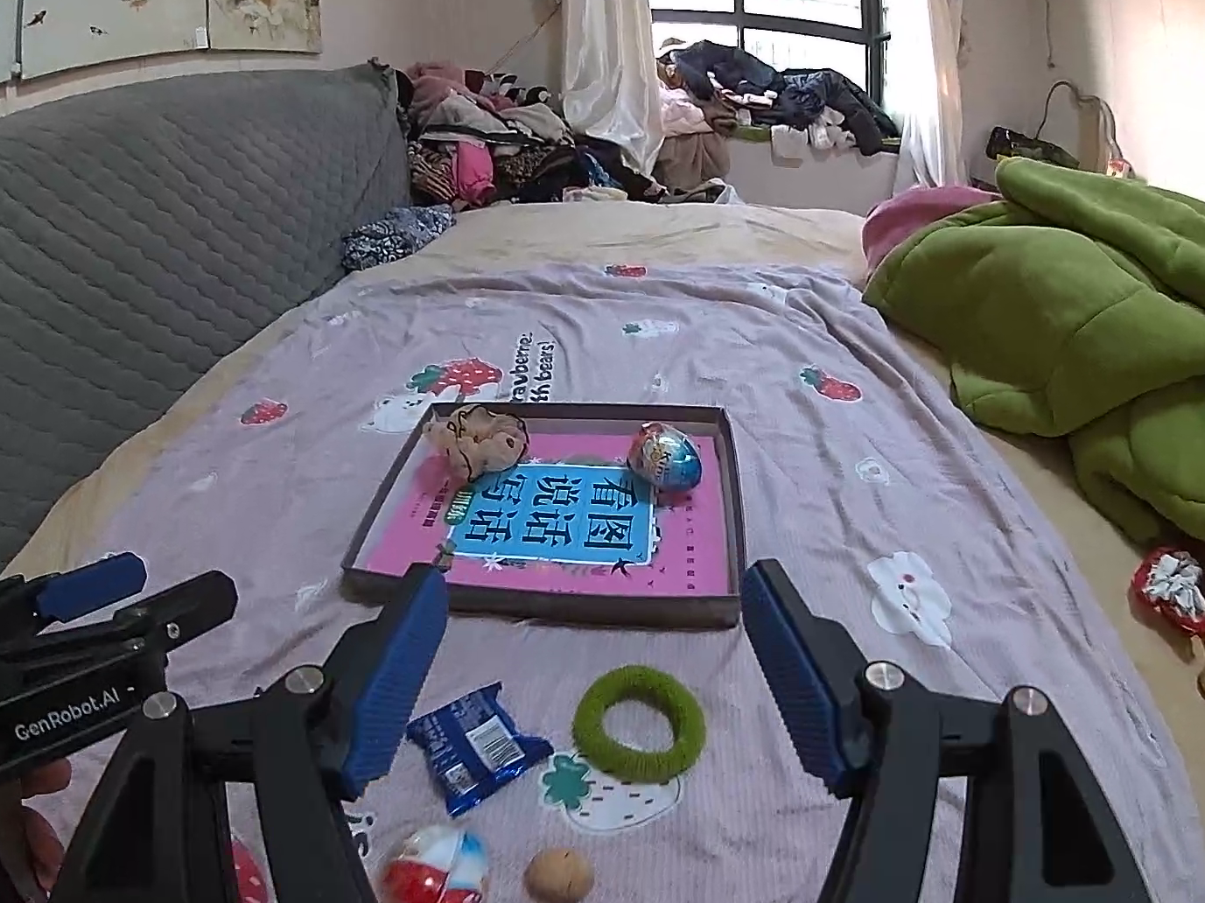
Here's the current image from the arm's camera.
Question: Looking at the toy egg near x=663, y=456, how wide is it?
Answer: 6.6 centimeters

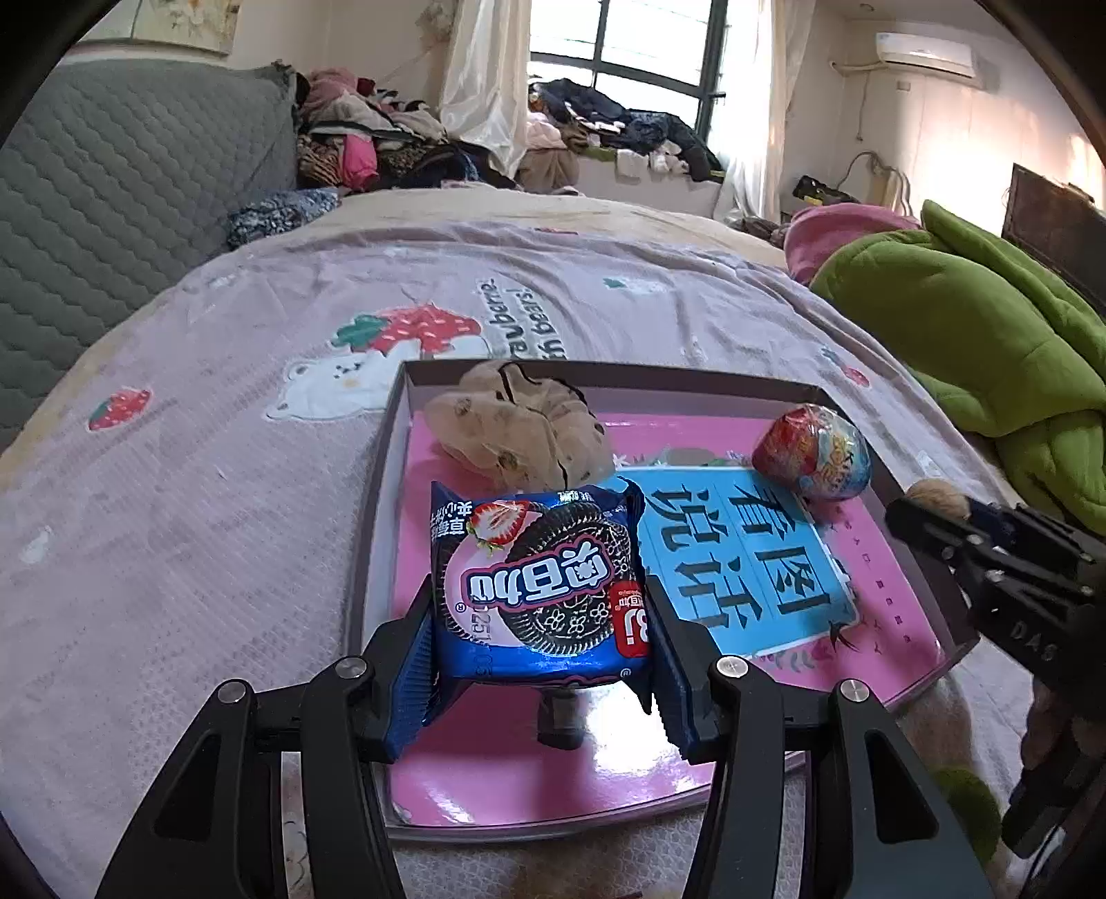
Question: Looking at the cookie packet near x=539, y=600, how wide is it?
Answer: 5.1 centimeters

